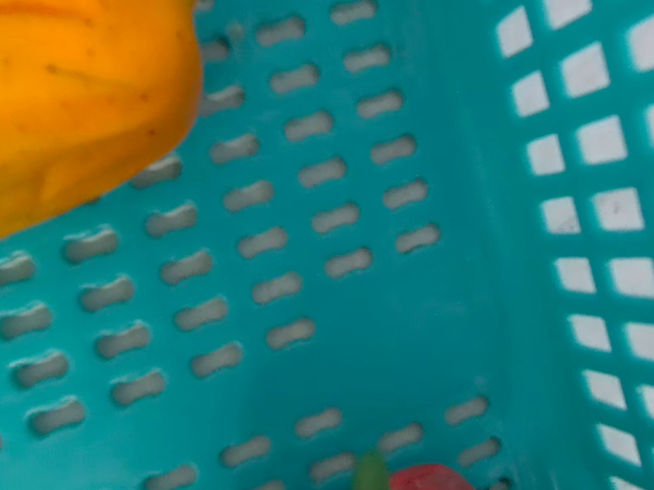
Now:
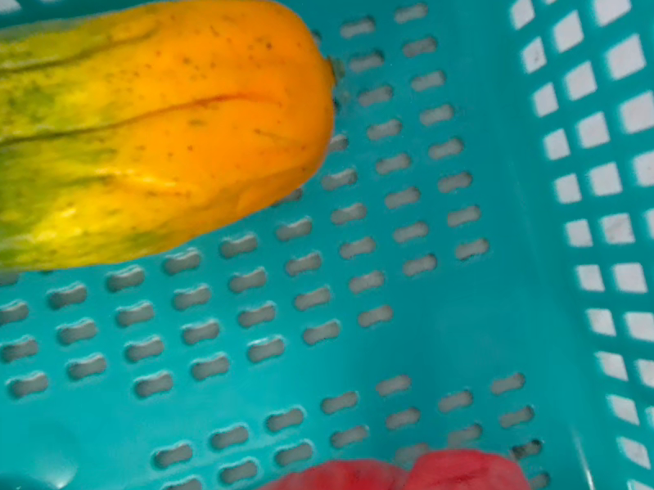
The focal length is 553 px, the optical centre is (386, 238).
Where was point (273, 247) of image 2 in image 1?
[142, 246]
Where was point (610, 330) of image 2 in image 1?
[602, 344]
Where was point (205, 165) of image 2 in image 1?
out of view
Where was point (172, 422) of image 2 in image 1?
out of view
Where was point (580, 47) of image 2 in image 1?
out of view
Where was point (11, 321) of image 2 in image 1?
out of view
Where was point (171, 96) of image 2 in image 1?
out of view
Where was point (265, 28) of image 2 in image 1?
out of view
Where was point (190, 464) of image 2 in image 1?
out of view
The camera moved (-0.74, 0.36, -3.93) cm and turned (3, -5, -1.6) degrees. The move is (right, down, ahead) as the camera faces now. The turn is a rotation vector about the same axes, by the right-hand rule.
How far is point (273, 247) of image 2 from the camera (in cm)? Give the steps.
In image 1: (142, 246)
Lens distortion: small
Corrected for the turn = (142, 246) rotated by (-3, 5, 1.6) degrees = (197, 268)
Shift in x = 197 - 273 = -76 px
Pixels from centre = 197 - 386 = -189 px
Depth = (focal length × move right - pixels from centre × move ahead) / shift = (553 × (-0.74) - (-189) × (-3.93)) / (-76) = (-409.22 - 742.77) / (-76) = -1151.99 / (-76) = 15.2 cm
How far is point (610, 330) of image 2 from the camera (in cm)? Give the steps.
In image 1: (602, 344)
Lens distortion: small
Corrected for the turn = (602, 344) rotated by (-3, 5, 1.6) degrees = (659, 386)
Shift in y = 386 - 330 = 56 px
Pixels from centre = 386 - 238 = 148 px
Depth = (focal length × move down - pixels from centre × move ahead) / shift = (553 × 0.36 - 148 × (-3.93)) / 56 = (199.08 - (-581.64)) / 56 = 780.72 / 56 = 13.9 cm
